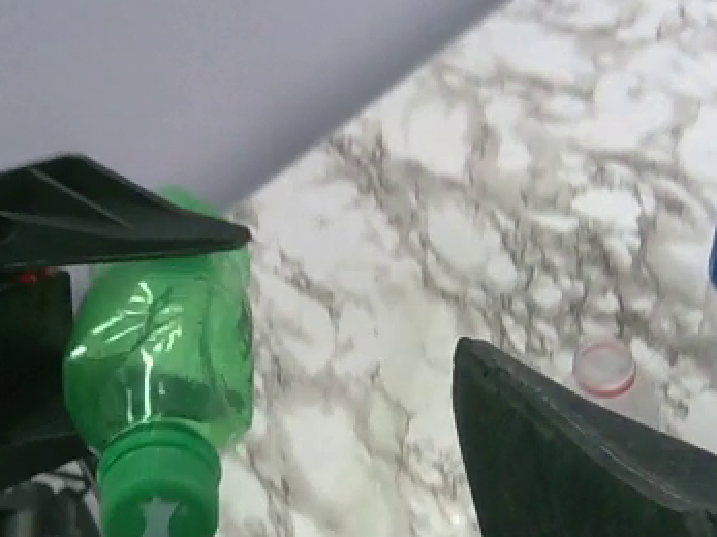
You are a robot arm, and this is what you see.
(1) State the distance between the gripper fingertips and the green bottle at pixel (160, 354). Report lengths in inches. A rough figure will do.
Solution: 3 in
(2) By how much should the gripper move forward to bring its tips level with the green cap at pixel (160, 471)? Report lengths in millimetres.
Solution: 6 mm
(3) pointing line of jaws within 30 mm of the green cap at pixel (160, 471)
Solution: No
